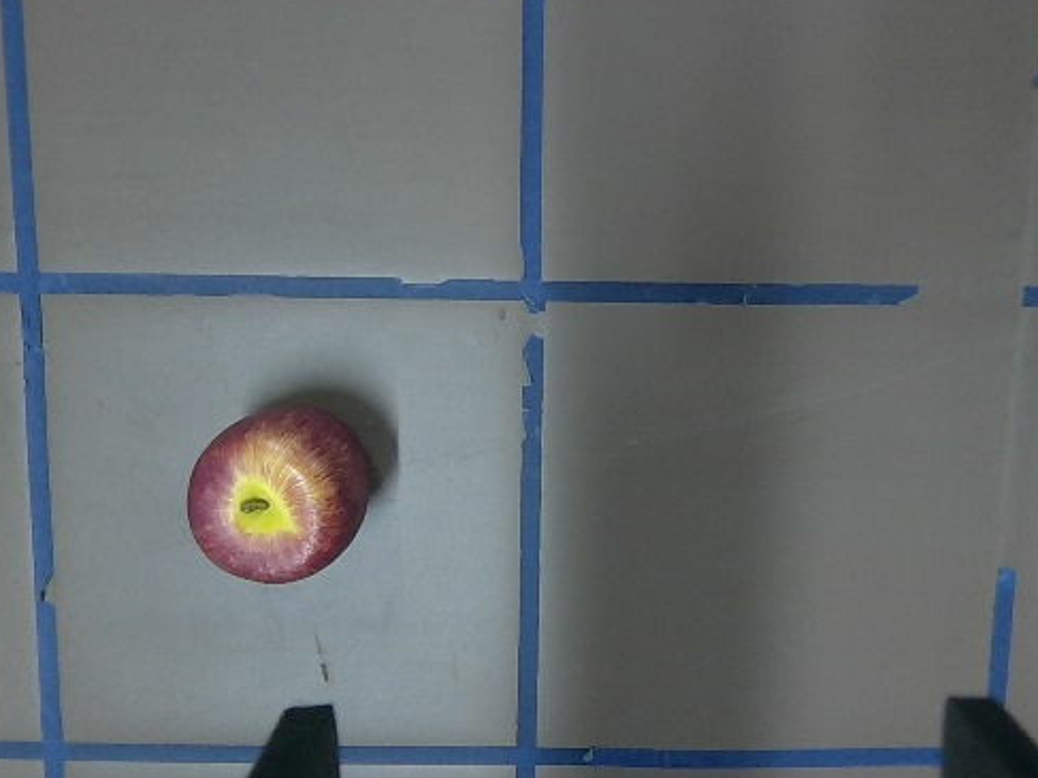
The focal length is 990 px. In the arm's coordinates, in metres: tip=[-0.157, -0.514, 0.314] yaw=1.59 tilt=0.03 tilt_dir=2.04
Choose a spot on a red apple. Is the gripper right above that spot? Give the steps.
Red apple: pixel (280, 489)
Where the gripper would land: (573, 417)
Offset right in the image ~ -0.127 m
Offset up in the image ~ -0.019 m
Image right, in the arm's axes = (cos(yaw), sin(yaw)) = (cos(1.59), sin(1.59)) = (-0.019, 1.000)
Image up, in the arm's axes = (-sin(yaw), cos(yaw)) = (-1.000, -0.019)
Move = offset right * image right + offset up * image up = -0.127 * (-0.019, 1.000) + (-0.019) * (-1.000, -0.019) = (0.021, -0.127) m
Target = tip + move = (-0.157, -0.514) + (0.021, -0.127) = (-0.136, -0.641) m
Length of the move = sqrt(0.021**2 + (-0.127)**2) = 0.129 m
Lined up (within 0.02 m)? 0.129 >= 0.02, so no
